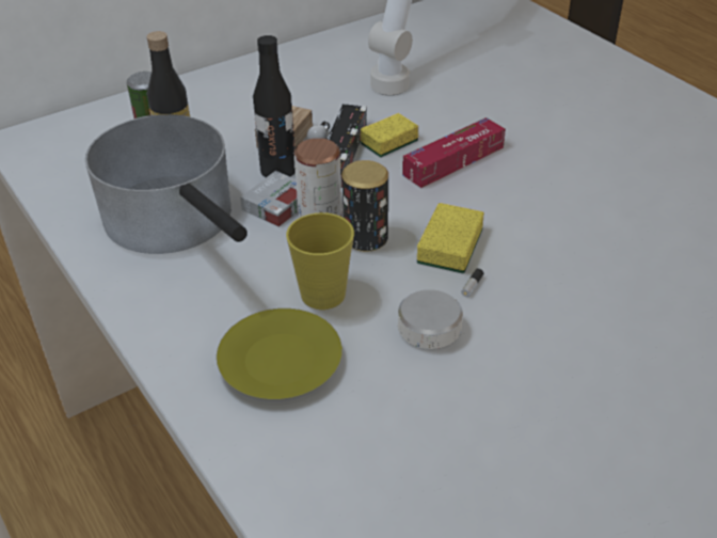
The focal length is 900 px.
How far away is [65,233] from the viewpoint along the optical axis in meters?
1.360

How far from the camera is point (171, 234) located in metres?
1.299

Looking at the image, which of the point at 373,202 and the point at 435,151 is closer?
the point at 373,202

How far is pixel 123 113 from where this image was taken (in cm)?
161.6

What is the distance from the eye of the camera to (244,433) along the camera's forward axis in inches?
42.06

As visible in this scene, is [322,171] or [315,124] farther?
[315,124]

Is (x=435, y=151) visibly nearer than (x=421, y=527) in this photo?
No

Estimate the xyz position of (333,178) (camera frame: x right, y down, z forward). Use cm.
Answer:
(-3.6, -13.1, 131.1)

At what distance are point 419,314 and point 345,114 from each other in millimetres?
498

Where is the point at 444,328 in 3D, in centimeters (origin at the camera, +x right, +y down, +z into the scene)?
(11.0, 7.6, 114.7)

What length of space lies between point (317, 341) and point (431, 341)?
0.148 metres

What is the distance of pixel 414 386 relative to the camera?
111.9 centimetres

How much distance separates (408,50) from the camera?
63.88 inches

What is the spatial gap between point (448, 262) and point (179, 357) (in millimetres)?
393

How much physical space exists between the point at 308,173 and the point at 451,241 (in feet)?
0.746

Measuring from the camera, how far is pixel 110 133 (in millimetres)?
1366

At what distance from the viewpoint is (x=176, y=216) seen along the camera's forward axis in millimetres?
1282
